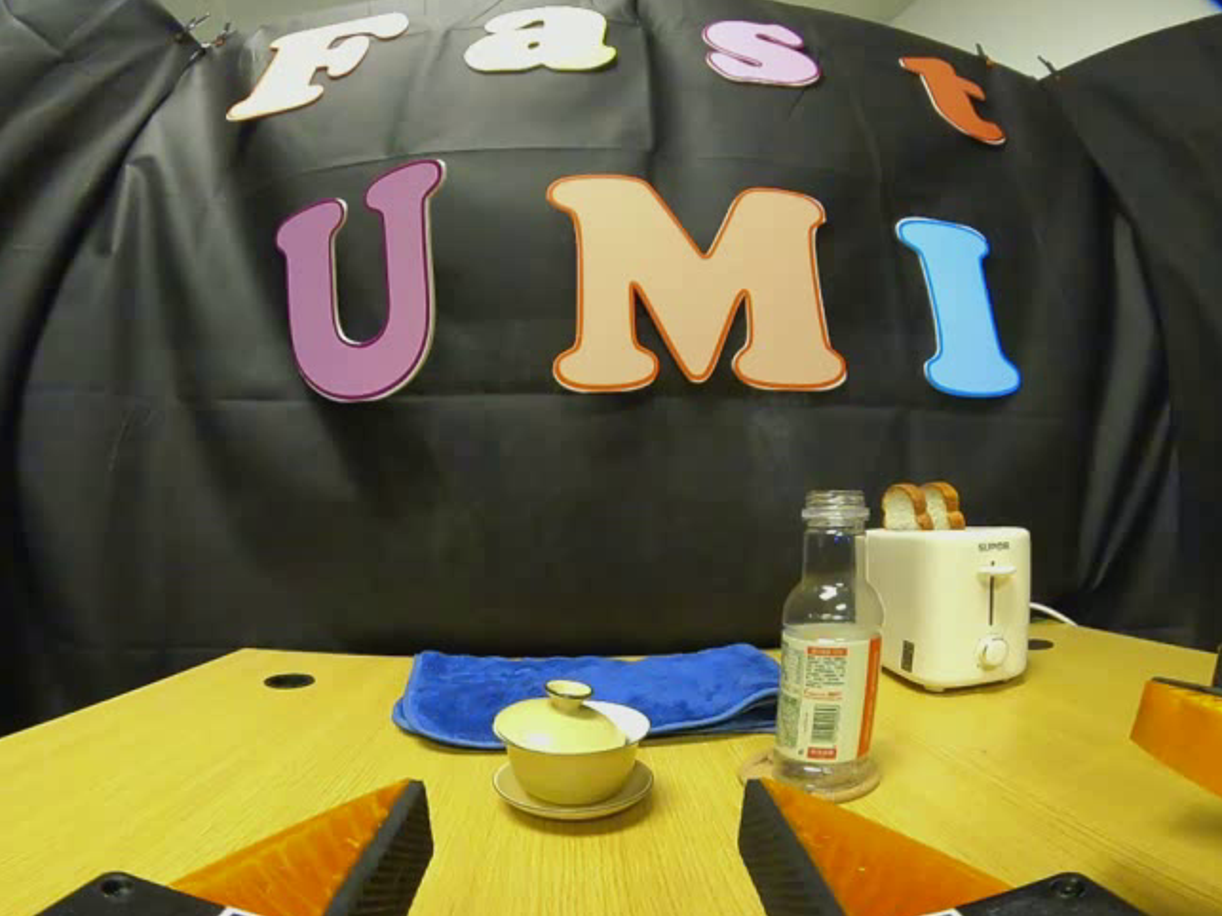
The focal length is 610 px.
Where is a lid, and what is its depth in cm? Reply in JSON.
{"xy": [553, 723], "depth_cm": 30.4}
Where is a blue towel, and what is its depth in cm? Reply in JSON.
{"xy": [706, 690], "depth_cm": 47.3}
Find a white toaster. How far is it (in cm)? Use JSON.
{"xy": [949, 576], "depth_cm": 45.6}
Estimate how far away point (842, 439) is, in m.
0.660
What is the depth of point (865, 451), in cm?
66.0
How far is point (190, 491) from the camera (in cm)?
66.3
